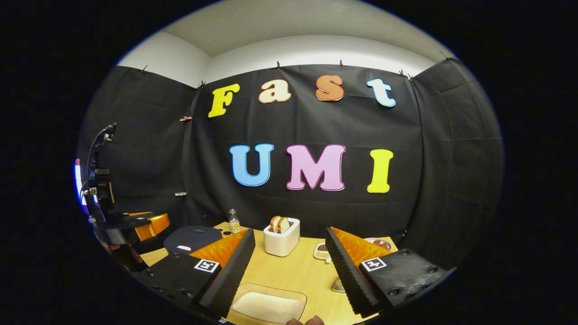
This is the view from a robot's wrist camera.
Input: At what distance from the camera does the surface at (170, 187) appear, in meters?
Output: 0.894
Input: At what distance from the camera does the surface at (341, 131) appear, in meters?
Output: 0.861
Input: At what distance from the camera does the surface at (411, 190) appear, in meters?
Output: 0.732
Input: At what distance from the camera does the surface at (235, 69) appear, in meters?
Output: 0.979
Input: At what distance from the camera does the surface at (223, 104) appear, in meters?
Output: 0.957
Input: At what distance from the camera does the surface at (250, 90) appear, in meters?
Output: 0.956
